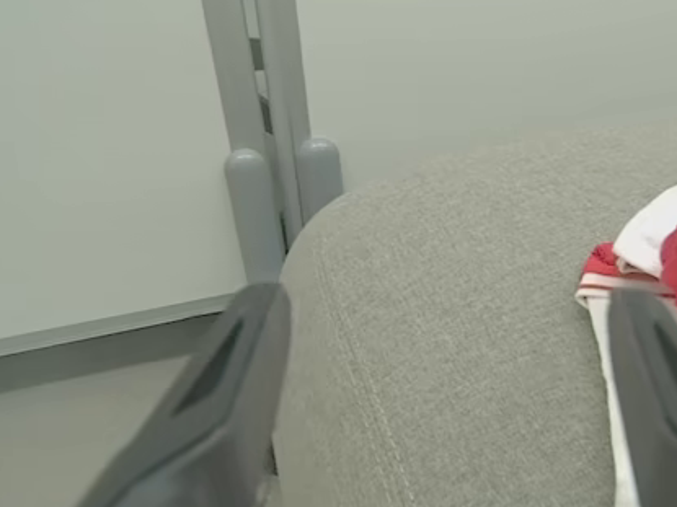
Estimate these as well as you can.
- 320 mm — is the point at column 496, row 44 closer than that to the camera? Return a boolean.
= false
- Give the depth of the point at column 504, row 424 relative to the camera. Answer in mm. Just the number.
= 289
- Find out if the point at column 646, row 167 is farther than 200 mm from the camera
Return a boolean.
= true
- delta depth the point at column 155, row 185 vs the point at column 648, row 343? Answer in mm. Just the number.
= 674
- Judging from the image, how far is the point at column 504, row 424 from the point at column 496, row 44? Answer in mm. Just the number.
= 545
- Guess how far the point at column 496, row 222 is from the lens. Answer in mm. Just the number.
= 391
